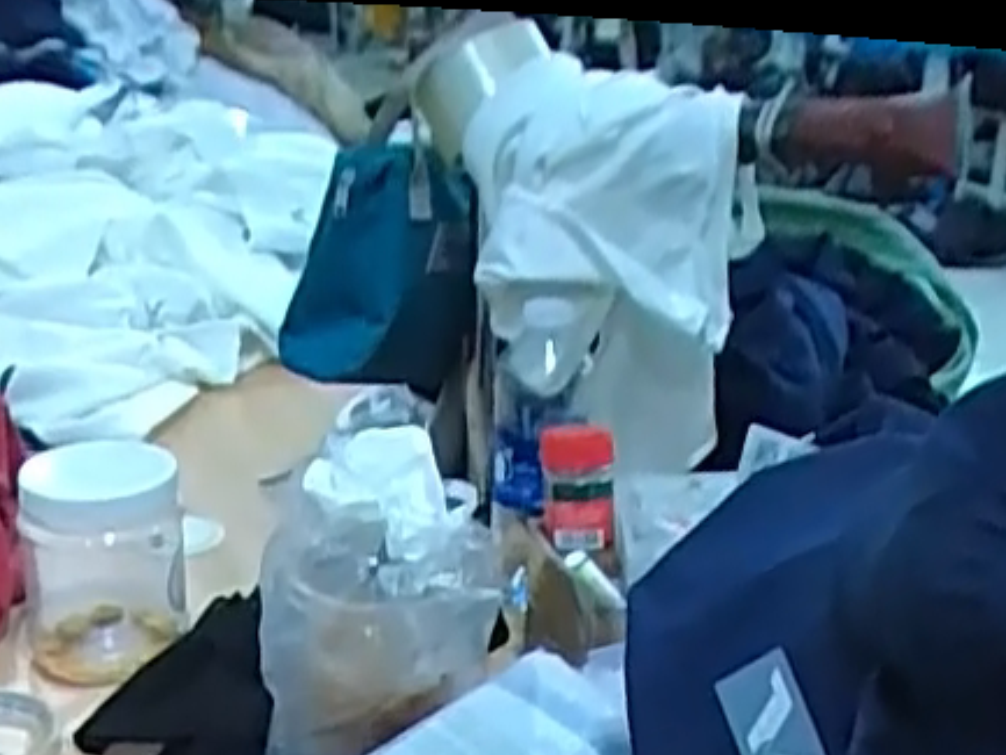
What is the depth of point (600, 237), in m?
0.826
